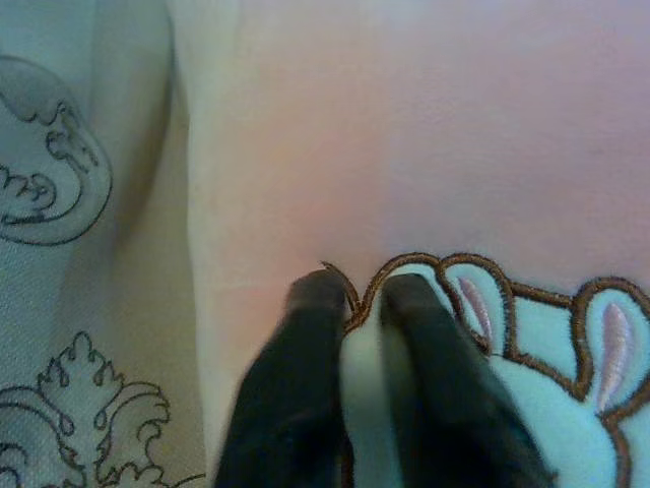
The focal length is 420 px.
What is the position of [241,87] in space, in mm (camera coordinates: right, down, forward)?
(-28, -50, 131)

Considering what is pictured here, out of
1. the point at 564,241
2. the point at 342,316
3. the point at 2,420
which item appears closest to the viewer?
the point at 342,316

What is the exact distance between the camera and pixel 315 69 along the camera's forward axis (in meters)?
0.12

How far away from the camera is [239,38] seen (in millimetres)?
135

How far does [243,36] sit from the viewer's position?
0.439 ft

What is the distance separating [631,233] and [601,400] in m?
0.04

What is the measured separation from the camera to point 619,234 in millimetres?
96

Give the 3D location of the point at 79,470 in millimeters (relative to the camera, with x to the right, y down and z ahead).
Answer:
(-75, 69, 124)

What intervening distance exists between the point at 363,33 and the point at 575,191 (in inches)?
2.78

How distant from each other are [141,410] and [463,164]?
129 millimetres

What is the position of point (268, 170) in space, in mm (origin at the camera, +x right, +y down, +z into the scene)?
(-17, -21, 121)

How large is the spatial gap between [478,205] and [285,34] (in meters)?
0.08

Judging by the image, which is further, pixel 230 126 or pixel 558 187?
pixel 230 126

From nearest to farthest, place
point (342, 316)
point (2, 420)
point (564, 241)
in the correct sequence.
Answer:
point (342, 316) < point (564, 241) < point (2, 420)

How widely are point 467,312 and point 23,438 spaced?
0.13 m

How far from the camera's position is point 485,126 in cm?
10.6

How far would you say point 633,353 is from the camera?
88 mm

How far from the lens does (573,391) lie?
87mm

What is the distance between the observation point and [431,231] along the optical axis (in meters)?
0.10

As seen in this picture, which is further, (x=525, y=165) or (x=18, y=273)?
(x=18, y=273)

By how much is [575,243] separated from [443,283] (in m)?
0.03

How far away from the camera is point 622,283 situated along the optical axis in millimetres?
93

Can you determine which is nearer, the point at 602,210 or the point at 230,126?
the point at 602,210
